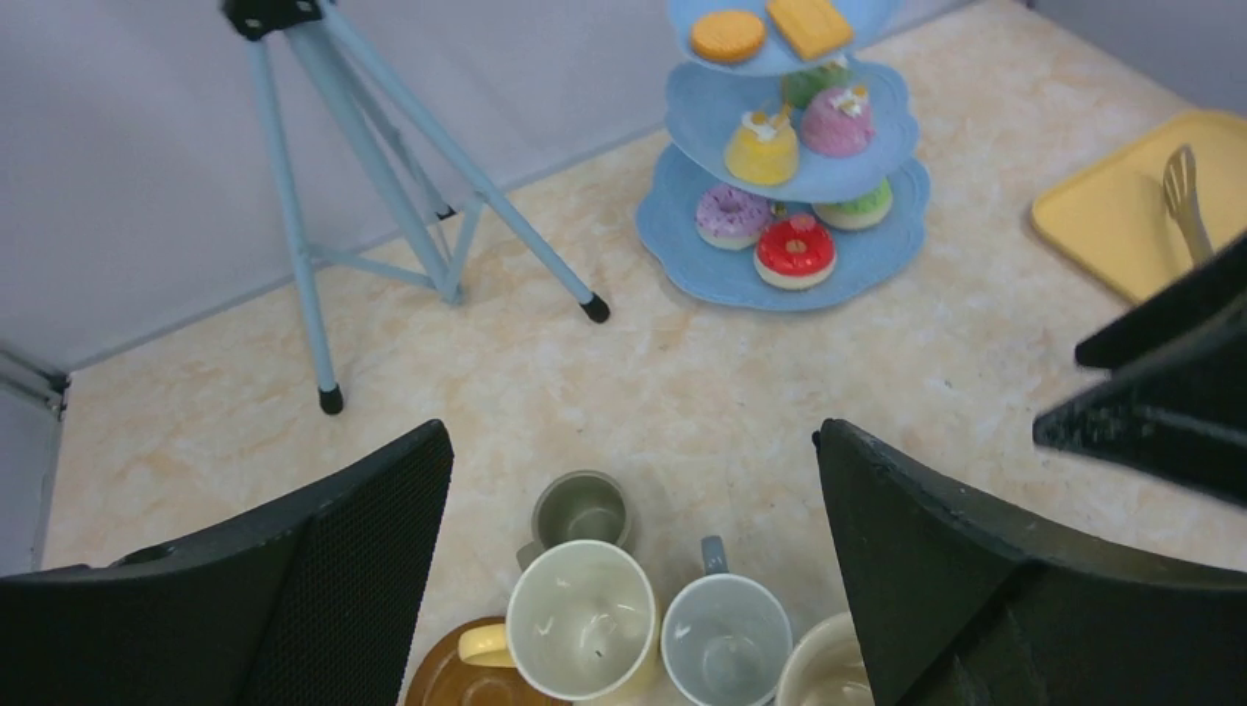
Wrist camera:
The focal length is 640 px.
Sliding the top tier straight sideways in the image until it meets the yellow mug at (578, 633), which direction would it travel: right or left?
left
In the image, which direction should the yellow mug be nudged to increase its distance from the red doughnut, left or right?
left
